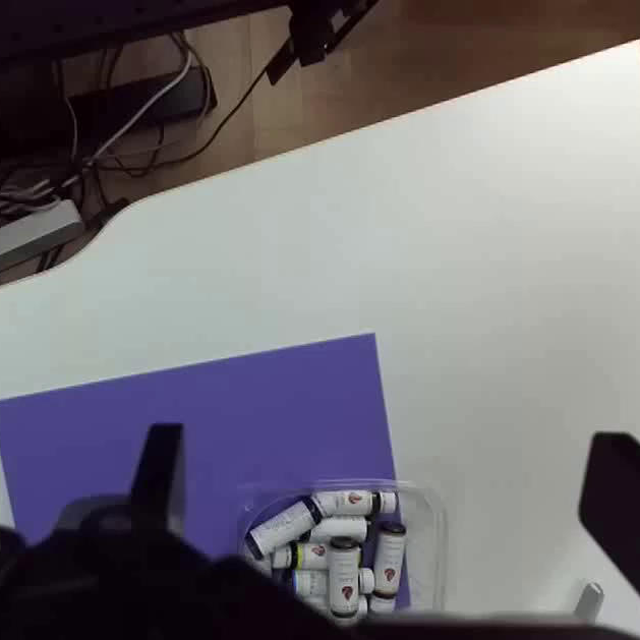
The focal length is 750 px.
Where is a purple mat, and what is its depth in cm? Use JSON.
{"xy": [255, 427], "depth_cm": 63.3}
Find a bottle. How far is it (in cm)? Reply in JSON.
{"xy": [343, 580], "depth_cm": 62.6}
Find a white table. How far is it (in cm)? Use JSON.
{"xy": [510, 306], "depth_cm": 66.9}
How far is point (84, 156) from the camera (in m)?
1.37
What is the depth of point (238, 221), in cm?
60.9
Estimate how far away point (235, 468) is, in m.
0.64
